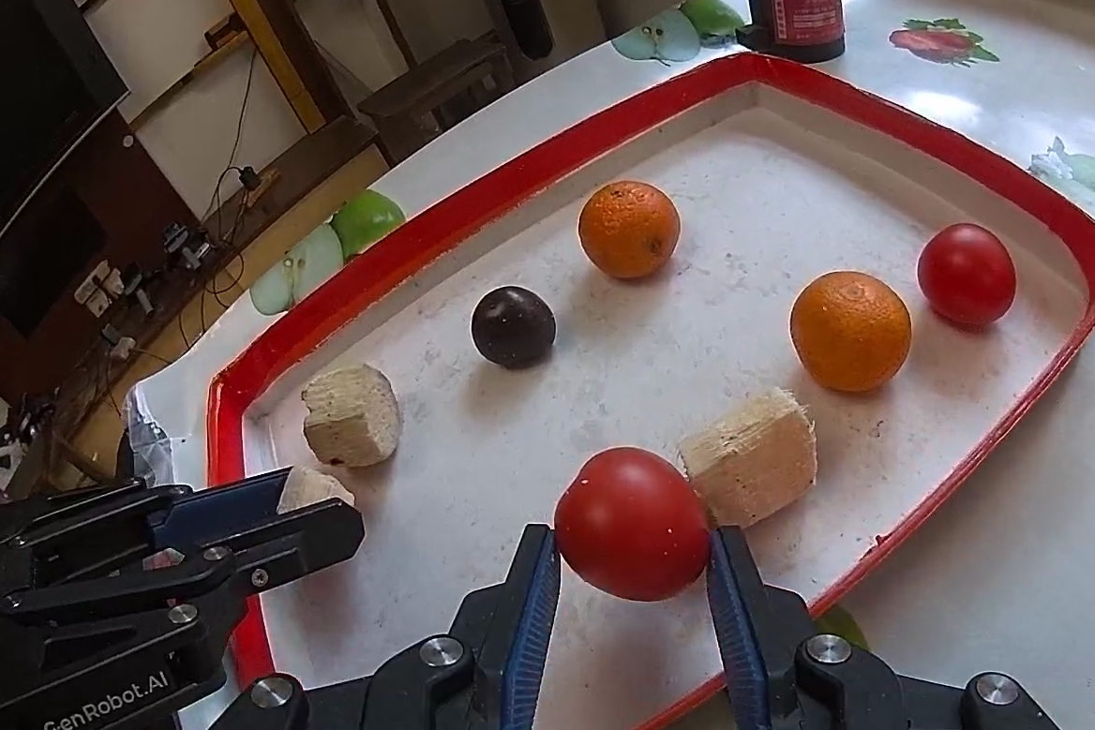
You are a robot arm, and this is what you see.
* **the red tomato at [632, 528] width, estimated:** 3.2cm
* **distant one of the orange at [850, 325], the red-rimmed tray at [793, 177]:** The red-rimmed tray
